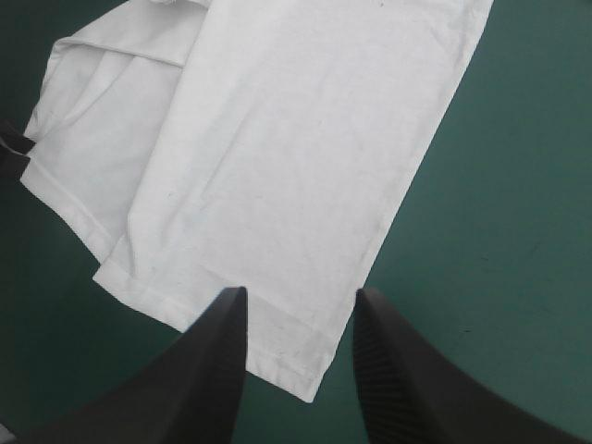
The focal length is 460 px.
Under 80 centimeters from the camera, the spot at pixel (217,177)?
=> Yes
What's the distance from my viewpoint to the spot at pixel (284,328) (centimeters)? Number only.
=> 35.4
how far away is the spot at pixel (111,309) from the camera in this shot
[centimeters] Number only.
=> 39.6
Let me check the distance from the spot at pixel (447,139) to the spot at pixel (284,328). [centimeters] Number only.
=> 20.0
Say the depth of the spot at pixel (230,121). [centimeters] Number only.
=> 40.9
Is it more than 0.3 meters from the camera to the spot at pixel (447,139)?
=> Yes
